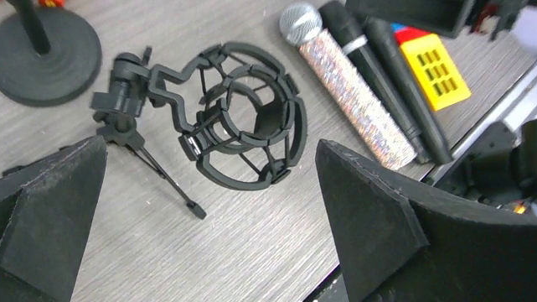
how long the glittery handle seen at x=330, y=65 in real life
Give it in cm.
18.2 centimetres
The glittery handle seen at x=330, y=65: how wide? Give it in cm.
4.0 centimetres
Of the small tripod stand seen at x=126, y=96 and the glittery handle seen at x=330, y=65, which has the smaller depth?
the small tripod stand
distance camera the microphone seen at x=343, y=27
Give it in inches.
17.9 inches
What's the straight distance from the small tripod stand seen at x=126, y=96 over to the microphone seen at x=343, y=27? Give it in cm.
34.2 centimetres
